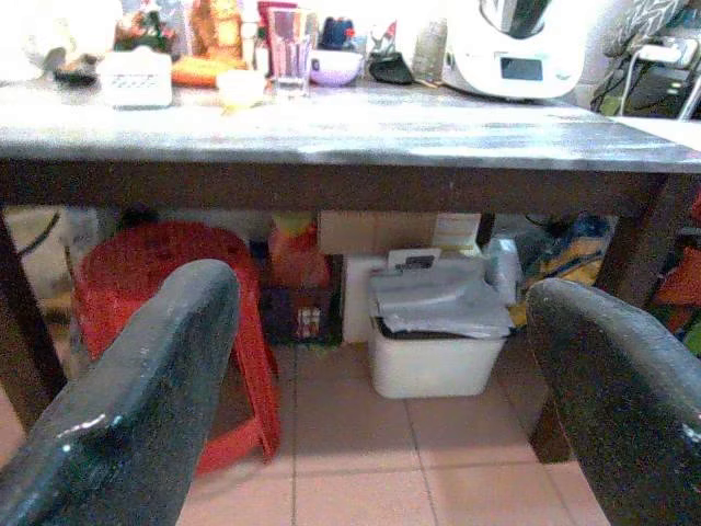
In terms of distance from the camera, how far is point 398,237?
1124 mm

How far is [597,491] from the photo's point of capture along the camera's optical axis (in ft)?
0.249

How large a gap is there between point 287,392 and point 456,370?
413mm

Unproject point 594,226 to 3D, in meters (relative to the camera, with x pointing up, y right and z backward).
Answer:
(0.084, 0.561, -1.046)

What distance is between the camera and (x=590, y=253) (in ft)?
3.211

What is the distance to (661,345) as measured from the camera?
0.068 meters

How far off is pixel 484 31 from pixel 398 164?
0.535 metres

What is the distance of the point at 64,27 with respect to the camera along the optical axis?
0.967 metres

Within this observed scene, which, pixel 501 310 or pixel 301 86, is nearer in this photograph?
pixel 301 86

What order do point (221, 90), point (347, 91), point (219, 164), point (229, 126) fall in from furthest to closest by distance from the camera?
point (347, 91) > point (221, 90) > point (229, 126) > point (219, 164)

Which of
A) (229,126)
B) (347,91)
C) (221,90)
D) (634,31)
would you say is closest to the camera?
(229,126)

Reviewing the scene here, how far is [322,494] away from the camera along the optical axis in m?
0.884

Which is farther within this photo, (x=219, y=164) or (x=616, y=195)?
(x=616, y=195)

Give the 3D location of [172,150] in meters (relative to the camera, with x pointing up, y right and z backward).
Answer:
(0.129, -0.212, -0.512)

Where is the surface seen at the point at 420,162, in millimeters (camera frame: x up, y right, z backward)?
(122, 79, -548)

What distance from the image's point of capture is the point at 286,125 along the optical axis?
629 mm

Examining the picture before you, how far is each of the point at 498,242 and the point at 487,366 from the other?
1.122 feet

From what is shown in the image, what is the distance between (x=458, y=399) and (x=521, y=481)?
0.772ft

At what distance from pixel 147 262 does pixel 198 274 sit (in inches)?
29.52

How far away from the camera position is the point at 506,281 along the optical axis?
1122 mm

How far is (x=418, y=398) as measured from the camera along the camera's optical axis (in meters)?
1.108

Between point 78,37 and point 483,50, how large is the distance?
0.898 m

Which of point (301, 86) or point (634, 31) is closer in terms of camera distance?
point (301, 86)
